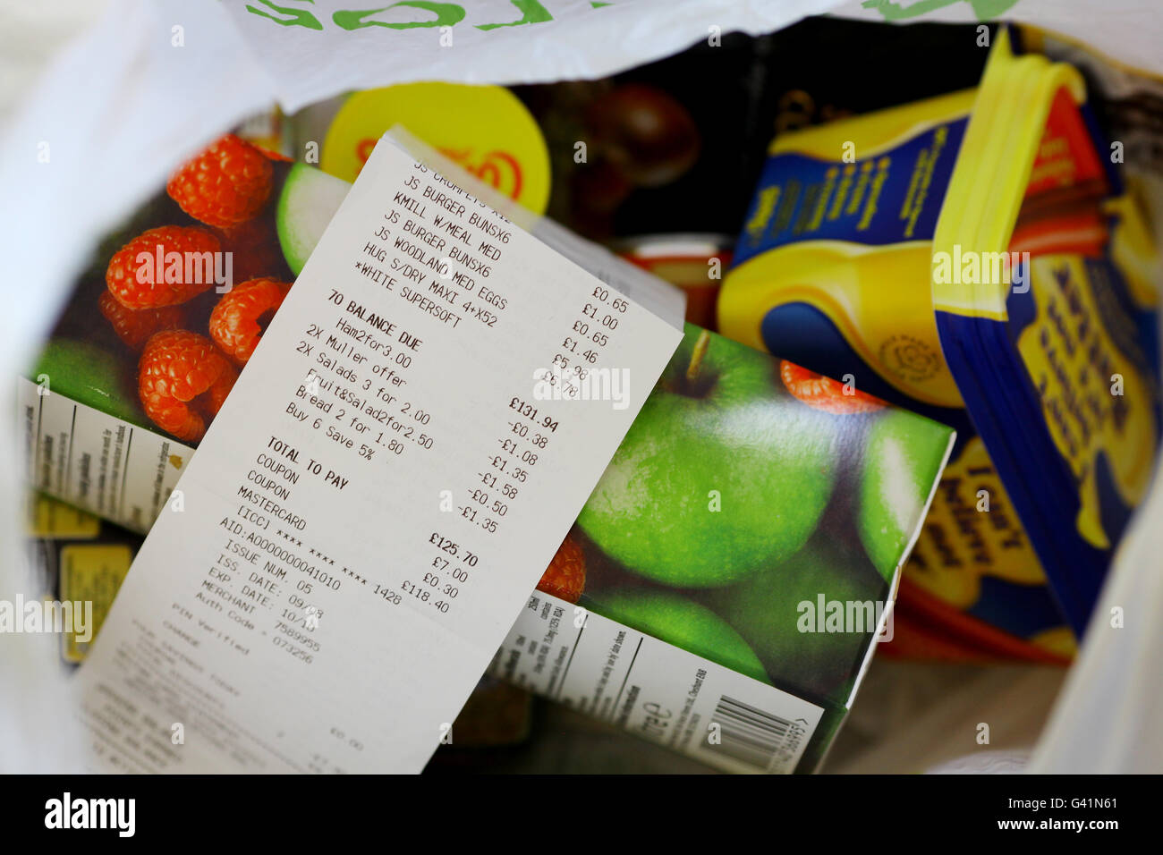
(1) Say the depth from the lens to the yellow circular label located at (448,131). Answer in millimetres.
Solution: 326
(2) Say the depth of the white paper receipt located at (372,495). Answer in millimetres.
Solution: 263
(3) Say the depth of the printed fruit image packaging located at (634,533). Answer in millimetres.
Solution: 270
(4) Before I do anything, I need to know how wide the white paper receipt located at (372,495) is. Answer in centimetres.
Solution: 7.9
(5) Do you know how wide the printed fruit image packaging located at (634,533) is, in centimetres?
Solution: 9.0
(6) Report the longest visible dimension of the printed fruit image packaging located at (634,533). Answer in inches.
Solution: 7.8
